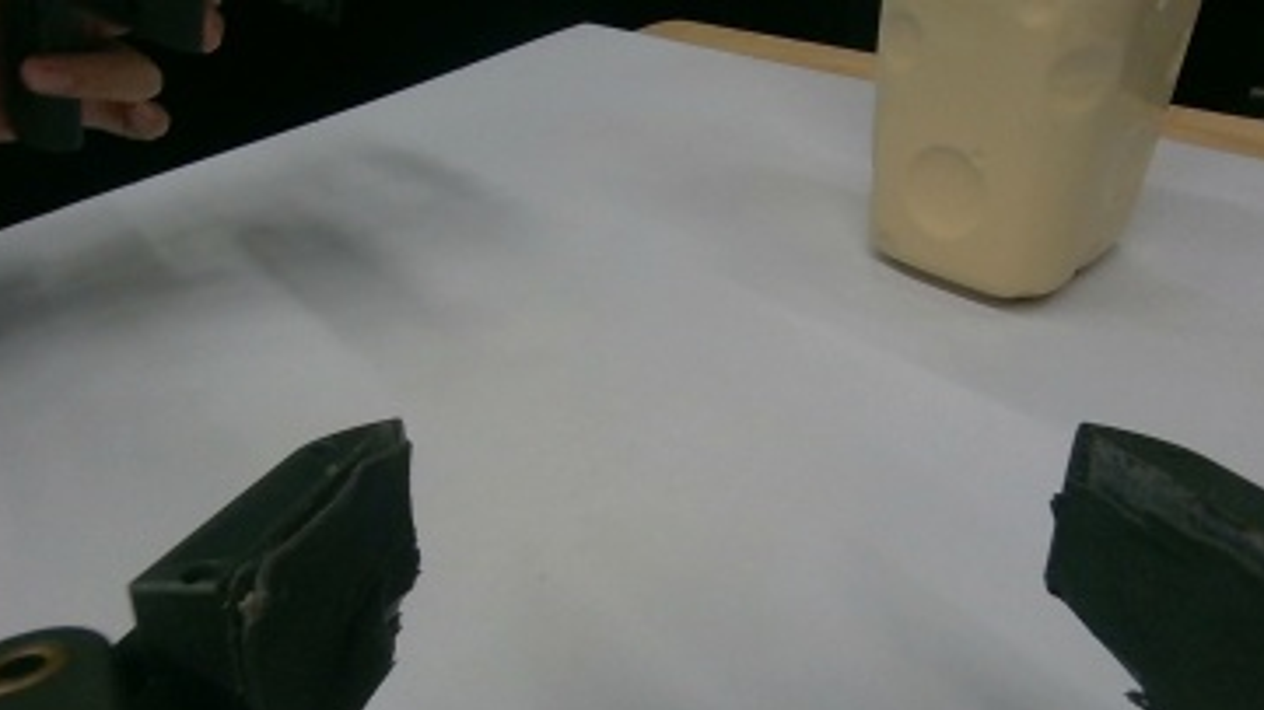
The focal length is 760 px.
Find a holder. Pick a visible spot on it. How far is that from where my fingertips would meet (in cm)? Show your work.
Where the fingertips would meet: at (713, 477), depth: about 11.2 cm
Holder: at (1020, 145), depth: about 24.0 cm
Ahead = object depth - fingertip depth = 24.0 - 11.2 = 12.8 cm
Right of the fingertips: about 10.8 cm
Down from the fingertips: about -9.6 cm
Distance = sqrt(ahead^2 + right^2 + down^2) = sqrt(12.8^2 + 10.8^2 + (-9.6)^2) = 19.3 cm
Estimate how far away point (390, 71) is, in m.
0.696
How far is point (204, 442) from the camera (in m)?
0.285
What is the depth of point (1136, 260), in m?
0.297
